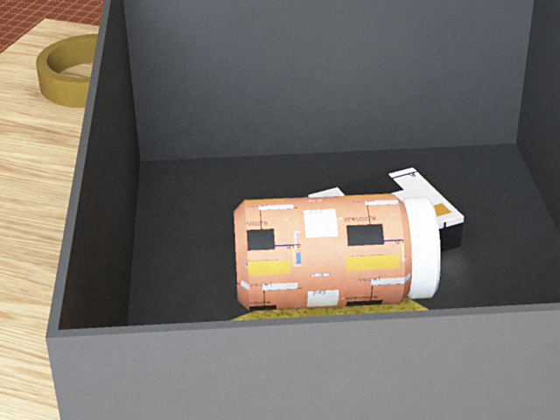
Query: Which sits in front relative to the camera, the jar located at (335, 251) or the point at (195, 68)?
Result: Closer: the jar located at (335, 251)
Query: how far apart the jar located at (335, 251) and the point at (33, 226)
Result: It comes to 0.279 meters.
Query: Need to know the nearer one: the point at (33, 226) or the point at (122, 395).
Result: I'd say the point at (122, 395).
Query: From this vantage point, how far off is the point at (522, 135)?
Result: I'd say 0.817 meters.
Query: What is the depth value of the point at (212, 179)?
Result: Somewhere near 0.802 meters.
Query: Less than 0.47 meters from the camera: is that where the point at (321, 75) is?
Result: nope
